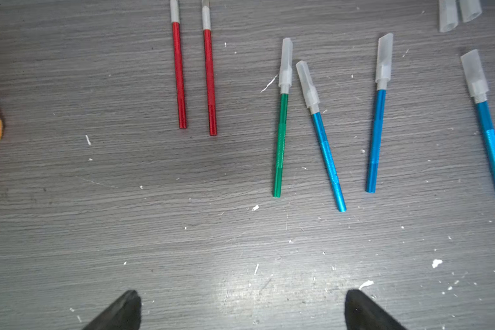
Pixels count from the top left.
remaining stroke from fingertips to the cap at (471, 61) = 17.2 cm
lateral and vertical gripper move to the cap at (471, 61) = right: 22.7 cm and up: 9.4 cm
